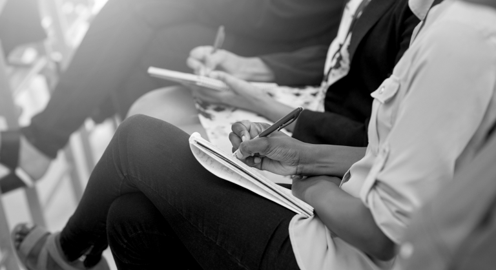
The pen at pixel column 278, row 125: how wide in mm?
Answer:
11 millimetres
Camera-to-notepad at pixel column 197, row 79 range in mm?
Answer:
1103 millimetres
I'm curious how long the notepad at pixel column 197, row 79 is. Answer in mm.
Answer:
213 millimetres
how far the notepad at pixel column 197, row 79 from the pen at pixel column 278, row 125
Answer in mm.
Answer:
285 millimetres
